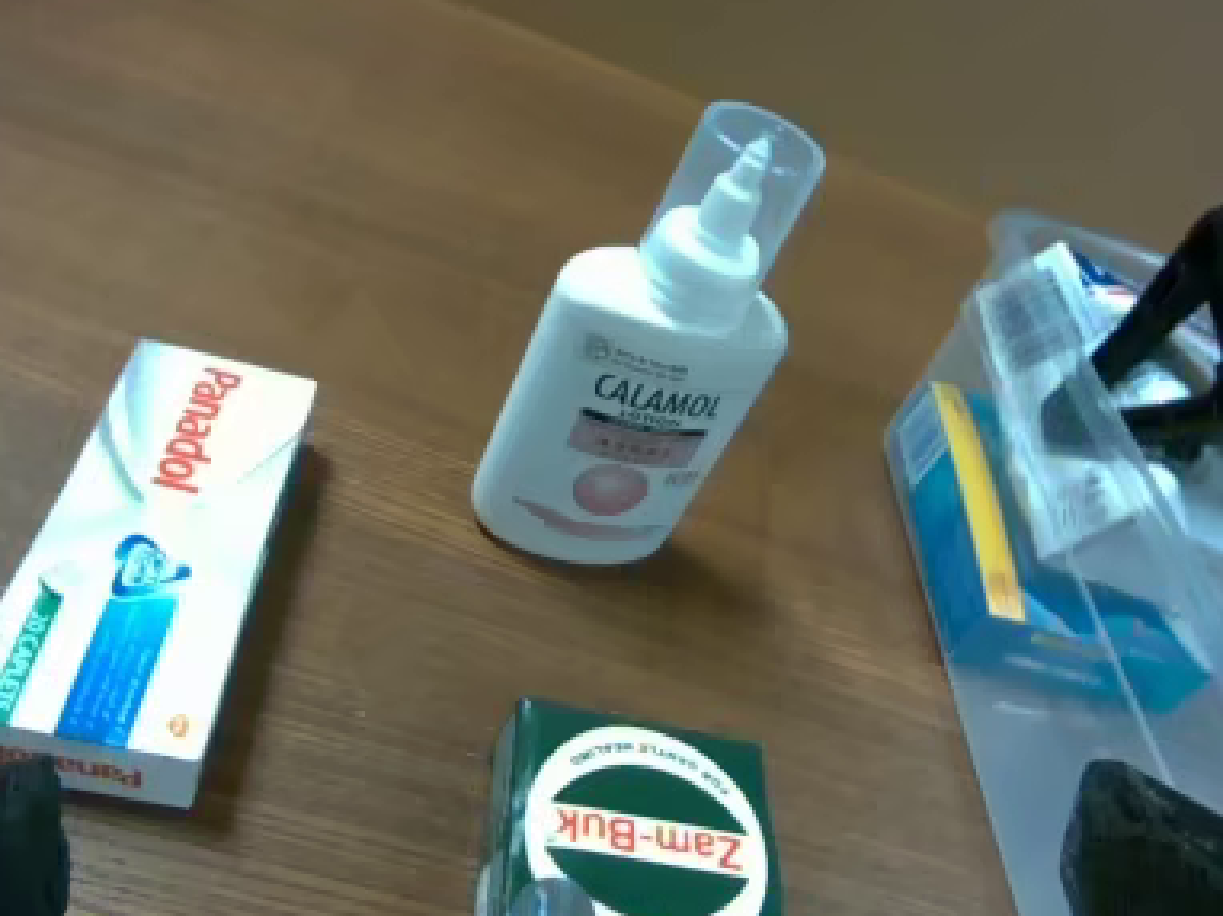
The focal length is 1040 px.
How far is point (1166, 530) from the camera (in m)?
0.27
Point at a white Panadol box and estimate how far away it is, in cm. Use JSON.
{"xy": [97, 667], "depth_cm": 21.6}
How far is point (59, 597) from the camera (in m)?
0.22
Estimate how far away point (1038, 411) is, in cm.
32.2
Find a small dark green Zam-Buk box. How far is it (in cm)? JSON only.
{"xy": [629, 879], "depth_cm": 22.0}
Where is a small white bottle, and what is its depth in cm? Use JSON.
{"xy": [657, 344], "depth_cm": 25.1}
